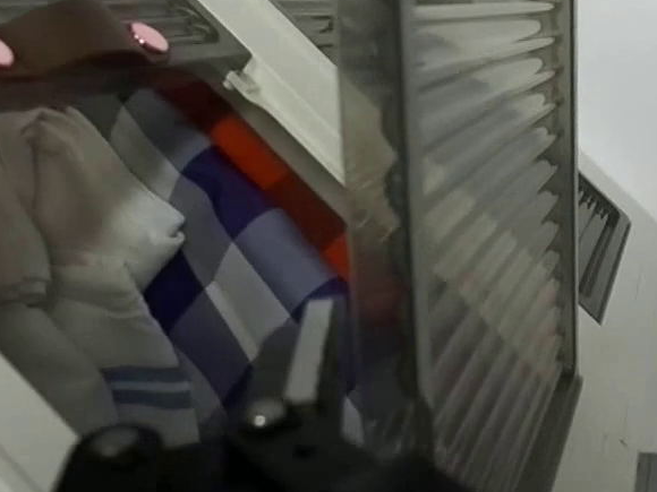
pixel (189, 67) camera range: 32.7 cm
Euclidean pixel (280, 276)–pixel (267, 209): 3.2 cm
camera-to-pixel (280, 276) distance: 38.2 cm
nearer of pixel (564, 439) and pixel (244, 325): Pixel (564, 439)
pixel (564, 439) to pixel (189, 67) dist: 20.0 cm
lens-to-pixel (154, 197) distance: 41.1 cm
